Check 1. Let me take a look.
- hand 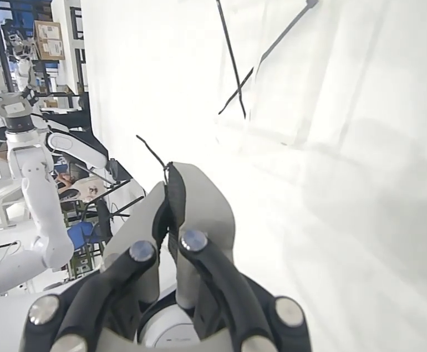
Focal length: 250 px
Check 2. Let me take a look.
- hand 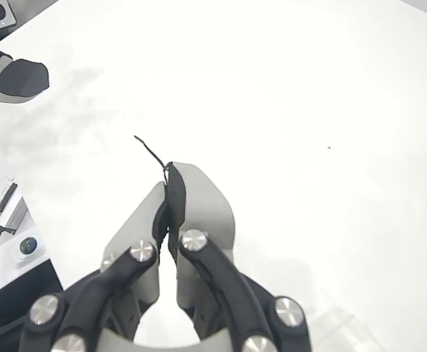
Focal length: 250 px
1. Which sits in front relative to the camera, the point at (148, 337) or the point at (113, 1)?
point at (148, 337)
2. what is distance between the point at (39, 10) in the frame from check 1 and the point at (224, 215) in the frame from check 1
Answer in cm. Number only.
479.9
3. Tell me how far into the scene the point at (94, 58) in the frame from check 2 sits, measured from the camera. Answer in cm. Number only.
39.9
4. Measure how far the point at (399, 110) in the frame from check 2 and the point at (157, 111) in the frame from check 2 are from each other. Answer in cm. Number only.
30.3
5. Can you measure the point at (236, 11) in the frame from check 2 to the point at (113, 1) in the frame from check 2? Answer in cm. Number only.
22.9
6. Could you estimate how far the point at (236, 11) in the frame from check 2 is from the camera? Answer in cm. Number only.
39.2
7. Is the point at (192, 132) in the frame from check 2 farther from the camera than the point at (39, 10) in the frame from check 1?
no
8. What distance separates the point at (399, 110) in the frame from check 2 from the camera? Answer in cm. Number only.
31.7
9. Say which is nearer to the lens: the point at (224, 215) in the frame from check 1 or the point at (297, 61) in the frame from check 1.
point at (224, 215) in the frame from check 1
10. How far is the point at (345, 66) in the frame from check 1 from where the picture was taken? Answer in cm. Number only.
13.7
